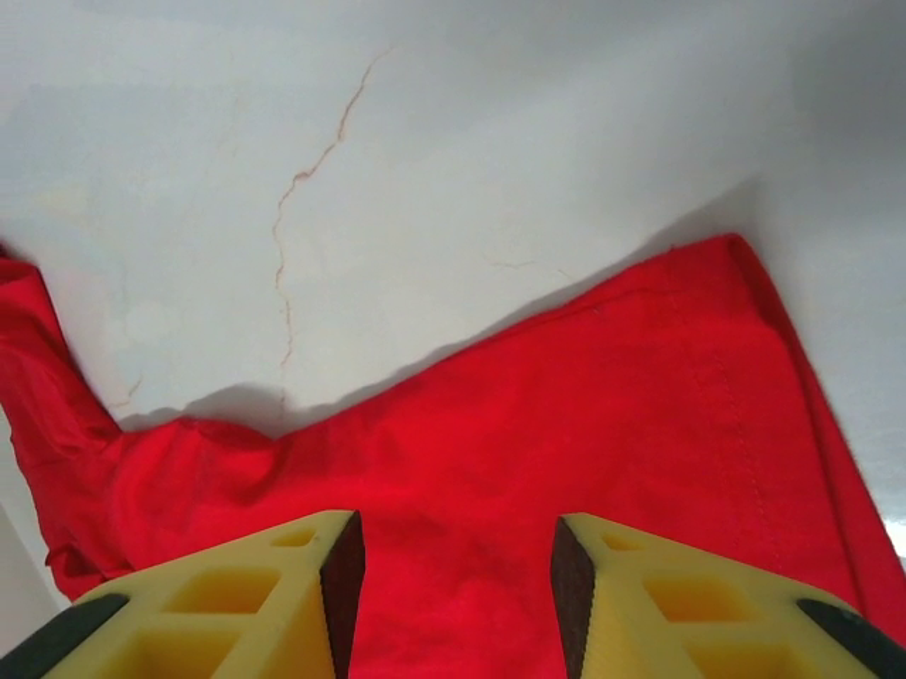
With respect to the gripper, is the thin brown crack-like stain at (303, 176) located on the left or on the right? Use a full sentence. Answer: To grasp the thin brown crack-like stain at (303, 176), the jaws have to slide left.
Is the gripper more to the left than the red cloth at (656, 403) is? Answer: Yes
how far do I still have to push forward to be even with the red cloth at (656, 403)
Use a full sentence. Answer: The approach depth from the fingertips to the red cloth at (656, 403) is about 4.8 cm.
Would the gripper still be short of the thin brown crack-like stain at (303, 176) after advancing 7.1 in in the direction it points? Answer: No
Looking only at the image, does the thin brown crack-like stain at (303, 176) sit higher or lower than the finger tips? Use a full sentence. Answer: In the image, the thin brown crack-like stain at (303, 176) appears higher than the finger tips.
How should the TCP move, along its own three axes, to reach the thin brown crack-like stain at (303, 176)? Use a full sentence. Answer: It's 5.1 cm to the left, 3.8 cm up and 11.8 cm forward in the gripper's frame.
